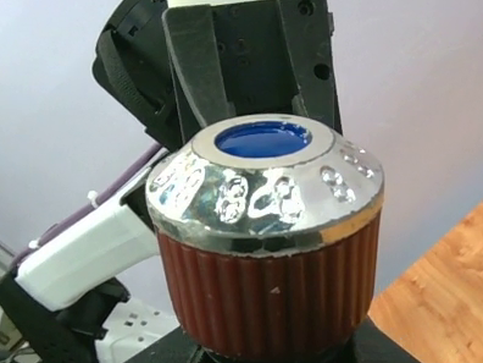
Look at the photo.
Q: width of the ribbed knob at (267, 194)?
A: Somewhere near 3.3 centimeters.
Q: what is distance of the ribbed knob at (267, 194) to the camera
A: It's 7.2 centimeters away.
